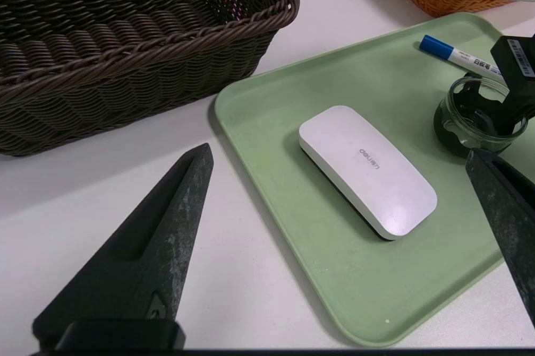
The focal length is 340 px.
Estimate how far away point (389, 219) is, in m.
0.265
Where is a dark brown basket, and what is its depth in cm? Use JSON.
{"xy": [53, 76], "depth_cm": 20.8}
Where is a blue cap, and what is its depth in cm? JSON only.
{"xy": [431, 44], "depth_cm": 40.8}
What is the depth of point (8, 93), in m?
0.200
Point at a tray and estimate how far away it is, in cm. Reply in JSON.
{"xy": [384, 282], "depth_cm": 26.6}
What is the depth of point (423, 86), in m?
0.386
